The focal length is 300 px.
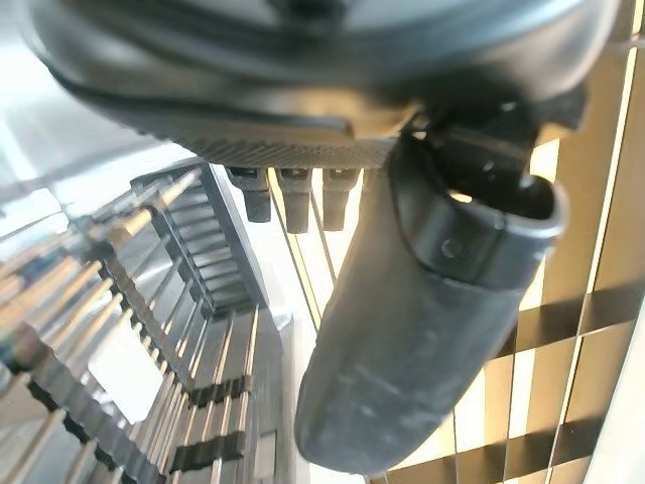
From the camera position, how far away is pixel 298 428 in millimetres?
82

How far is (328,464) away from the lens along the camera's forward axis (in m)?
0.08

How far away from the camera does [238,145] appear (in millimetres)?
69

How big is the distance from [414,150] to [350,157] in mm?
25

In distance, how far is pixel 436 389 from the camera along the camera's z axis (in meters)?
0.06

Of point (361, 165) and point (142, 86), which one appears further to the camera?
point (361, 165)

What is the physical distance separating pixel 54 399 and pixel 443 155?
0.763 feet

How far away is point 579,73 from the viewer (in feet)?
0.16

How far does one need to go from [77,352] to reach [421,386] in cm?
22.3

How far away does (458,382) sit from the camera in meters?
0.06

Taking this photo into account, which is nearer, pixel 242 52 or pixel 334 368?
pixel 242 52

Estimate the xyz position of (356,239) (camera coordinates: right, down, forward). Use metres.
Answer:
(0.004, -0.003, 0.062)

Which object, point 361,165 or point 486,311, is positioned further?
point 361,165

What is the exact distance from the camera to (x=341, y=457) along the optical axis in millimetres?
76

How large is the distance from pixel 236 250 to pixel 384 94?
0.36 m

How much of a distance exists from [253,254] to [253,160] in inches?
12.82

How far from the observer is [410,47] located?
0.142 ft

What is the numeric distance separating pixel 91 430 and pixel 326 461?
19.5 centimetres

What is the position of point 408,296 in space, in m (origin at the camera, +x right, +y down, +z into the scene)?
(0.013, 0.007, 0.054)

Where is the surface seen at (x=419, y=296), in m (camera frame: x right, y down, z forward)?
(0.014, 0.007, 0.053)

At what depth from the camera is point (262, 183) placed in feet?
0.41
